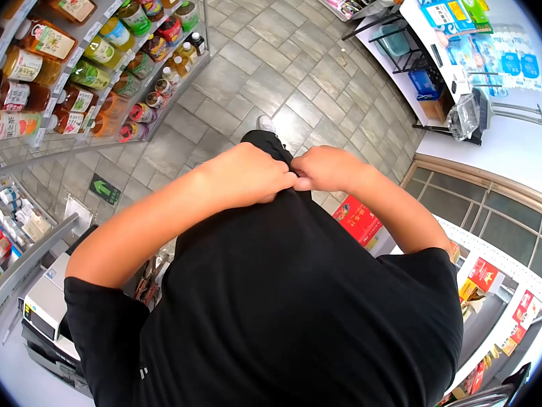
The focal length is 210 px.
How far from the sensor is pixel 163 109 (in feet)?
3.42

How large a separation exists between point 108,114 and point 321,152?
2.649 ft

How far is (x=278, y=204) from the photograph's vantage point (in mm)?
308

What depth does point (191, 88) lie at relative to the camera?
45.52 inches

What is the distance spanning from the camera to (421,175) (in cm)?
170.7

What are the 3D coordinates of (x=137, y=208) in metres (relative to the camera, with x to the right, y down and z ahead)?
(-0.150, 0.006, 0.199)

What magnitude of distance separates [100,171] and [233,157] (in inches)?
59.49

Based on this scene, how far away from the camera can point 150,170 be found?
1250 millimetres

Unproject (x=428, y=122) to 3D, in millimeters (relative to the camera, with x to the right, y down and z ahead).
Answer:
(1633, -824, 1568)

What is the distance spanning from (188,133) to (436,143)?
2316 millimetres

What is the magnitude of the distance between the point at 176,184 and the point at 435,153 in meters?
2.38

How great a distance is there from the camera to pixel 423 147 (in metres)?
1.74

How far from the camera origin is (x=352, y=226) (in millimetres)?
1474

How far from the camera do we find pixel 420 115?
154.7 cm

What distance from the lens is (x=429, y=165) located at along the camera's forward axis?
1.64 metres

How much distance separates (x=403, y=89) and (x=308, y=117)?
99.8cm

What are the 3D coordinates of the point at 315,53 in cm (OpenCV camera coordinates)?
(35.8, -116.6, 128.9)

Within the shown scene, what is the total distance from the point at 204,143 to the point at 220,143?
0.11 meters
